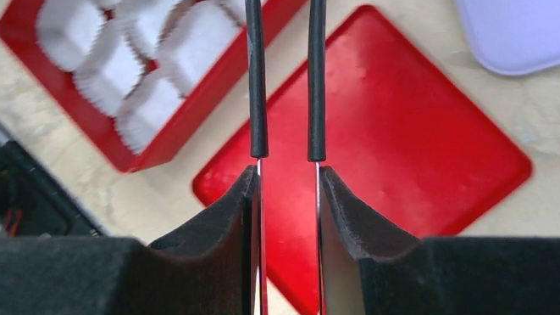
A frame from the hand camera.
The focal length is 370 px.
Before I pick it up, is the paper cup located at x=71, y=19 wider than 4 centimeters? Yes.
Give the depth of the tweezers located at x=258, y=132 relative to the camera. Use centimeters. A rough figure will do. Around 13 centimeters.
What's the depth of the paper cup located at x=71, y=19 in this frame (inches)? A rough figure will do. 15 inches.
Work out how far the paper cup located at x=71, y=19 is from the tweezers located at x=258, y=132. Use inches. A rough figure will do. Just about 14 inches.
